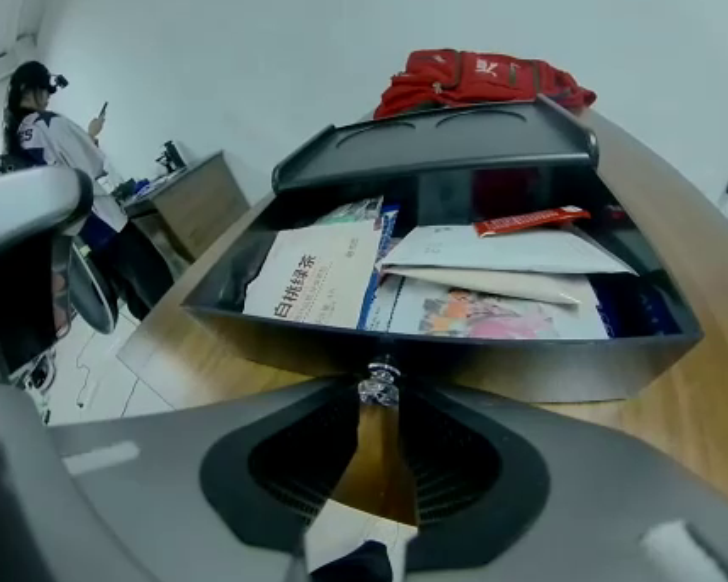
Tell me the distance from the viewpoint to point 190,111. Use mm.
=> 998 mm
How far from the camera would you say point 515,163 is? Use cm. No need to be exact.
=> 13 cm
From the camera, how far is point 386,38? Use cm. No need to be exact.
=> 60 cm
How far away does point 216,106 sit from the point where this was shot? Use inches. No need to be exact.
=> 37 in
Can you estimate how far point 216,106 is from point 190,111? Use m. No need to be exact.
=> 0.20 m
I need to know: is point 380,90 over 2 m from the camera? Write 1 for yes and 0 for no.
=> 0
